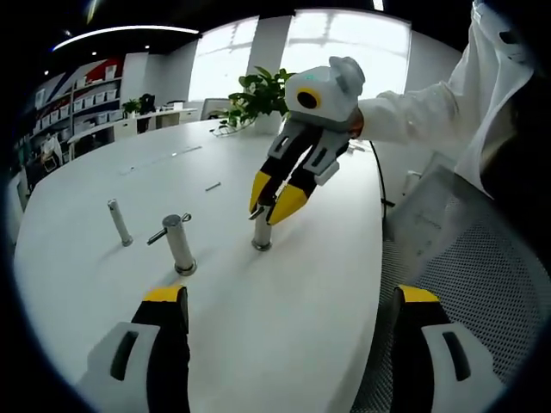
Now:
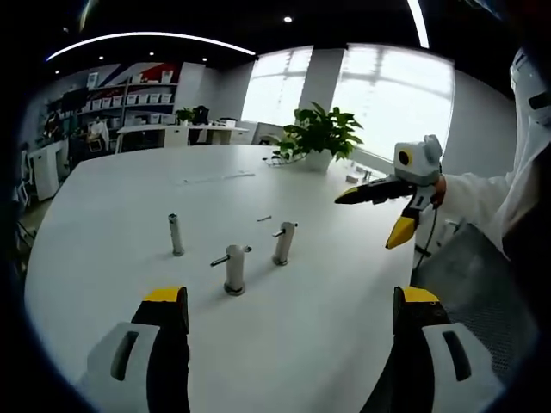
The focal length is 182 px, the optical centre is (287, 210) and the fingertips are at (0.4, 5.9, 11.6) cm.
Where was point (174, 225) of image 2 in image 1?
[115, 211]
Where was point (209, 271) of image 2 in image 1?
[158, 254]
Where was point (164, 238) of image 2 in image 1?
[112, 230]
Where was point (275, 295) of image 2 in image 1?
[231, 266]
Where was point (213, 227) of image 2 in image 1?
[160, 207]
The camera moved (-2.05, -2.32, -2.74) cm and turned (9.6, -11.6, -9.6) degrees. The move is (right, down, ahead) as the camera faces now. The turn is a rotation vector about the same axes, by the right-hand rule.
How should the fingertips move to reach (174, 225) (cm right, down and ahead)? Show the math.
Same point in image 1: (115, 211)
Lens distortion: too large to triangulate
Depth by eye: about 20.7 cm
Right of the camera: about -14.9 cm
Down from the camera: about 2.0 cm
Offset = (right, down, depth) - fingertips = (-14.9, 2.0, 20.7) - (0.4, 5.9, 11.6) = (-15.3, -3.9, 9.1) cm
Between the fingers? no
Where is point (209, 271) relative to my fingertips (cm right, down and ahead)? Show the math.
Same point in image 1: (158, 254)
Lens distortion: too large to triangulate
Depth by eye: about 22.3 cm
Right of the camera: about -10.6 cm
Down from the camera: about 8.3 cm
Offset = (right, down, depth) - fingertips = (-10.6, 8.3, 22.3) - (0.4, 5.9, 11.6) = (-11.0, 2.4, 10.7) cm
Between the fingers? no
